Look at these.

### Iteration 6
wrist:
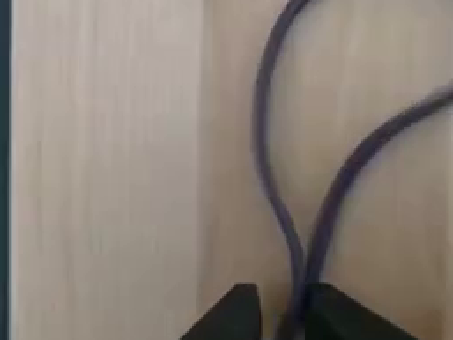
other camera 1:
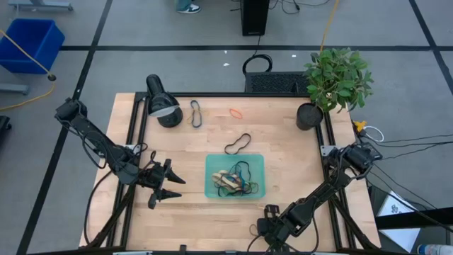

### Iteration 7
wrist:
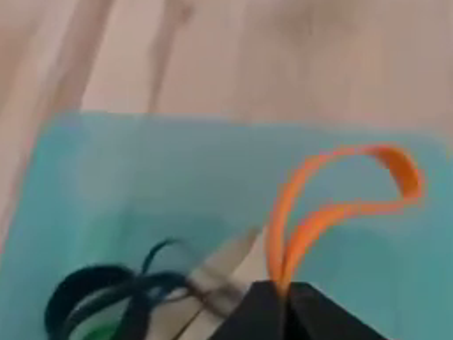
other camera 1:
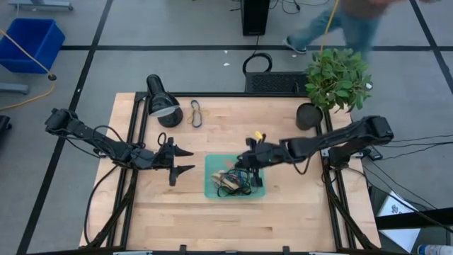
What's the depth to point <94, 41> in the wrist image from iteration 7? About 389 mm.
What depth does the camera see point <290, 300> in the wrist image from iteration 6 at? Somewhere near 85 mm.
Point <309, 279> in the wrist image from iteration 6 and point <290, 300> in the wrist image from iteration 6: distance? approx 5 mm
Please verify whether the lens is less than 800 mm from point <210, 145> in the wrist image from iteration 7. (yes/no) yes
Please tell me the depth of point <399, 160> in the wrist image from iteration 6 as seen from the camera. Point <399, 160> in the wrist image from iteration 6 sits about 83 mm away.
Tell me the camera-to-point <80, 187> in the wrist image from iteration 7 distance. 315 mm or so.
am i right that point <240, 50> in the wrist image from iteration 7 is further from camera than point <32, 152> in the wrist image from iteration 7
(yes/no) yes
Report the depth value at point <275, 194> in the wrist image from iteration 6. Close to 84 mm.
